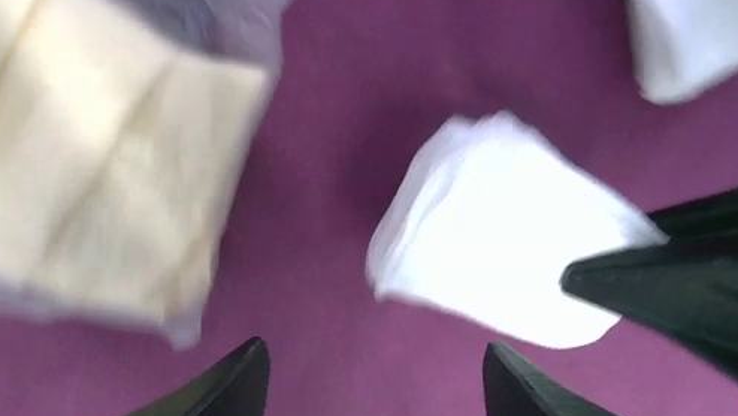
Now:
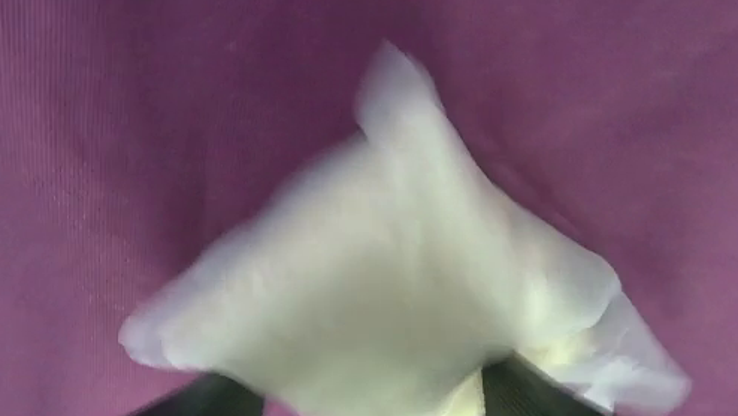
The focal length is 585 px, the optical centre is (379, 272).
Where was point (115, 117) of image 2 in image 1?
out of view
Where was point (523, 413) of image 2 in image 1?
on the gripper
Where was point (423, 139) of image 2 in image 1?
out of view
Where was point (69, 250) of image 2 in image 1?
out of view
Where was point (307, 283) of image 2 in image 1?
out of view
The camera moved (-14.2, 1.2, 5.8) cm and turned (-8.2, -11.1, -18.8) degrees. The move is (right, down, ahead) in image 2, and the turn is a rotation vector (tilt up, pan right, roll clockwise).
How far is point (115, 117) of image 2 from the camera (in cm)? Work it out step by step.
In image 1: out of view, so can't triangulate
Estimated depth: about 11.4 cm
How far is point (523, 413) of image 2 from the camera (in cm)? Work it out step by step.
In image 1: it moves with the camera, so can't triangulate
Estimated depth: about 10.5 cm
